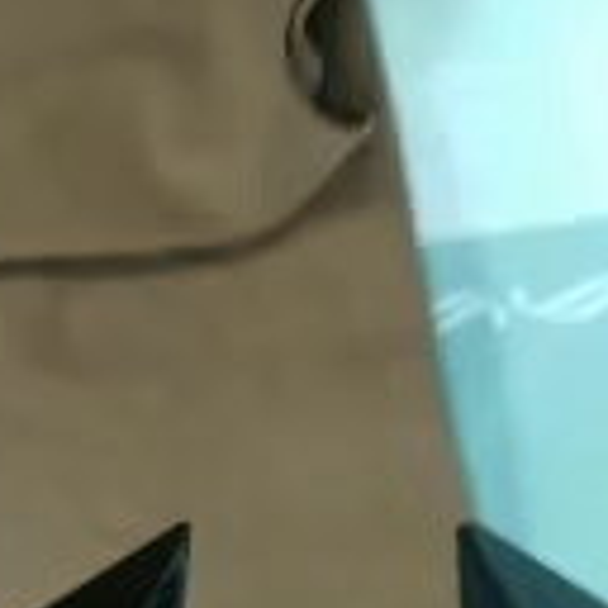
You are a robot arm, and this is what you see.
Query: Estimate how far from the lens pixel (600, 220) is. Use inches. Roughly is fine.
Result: around 10 inches
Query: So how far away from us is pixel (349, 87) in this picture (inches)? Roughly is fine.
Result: around 10 inches
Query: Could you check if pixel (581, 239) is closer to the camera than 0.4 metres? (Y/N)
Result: Y
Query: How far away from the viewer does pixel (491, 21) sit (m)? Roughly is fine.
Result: around 0.24 metres
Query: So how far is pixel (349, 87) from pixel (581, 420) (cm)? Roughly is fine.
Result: around 10 centimetres
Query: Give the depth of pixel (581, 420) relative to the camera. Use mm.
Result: around 269 millimetres
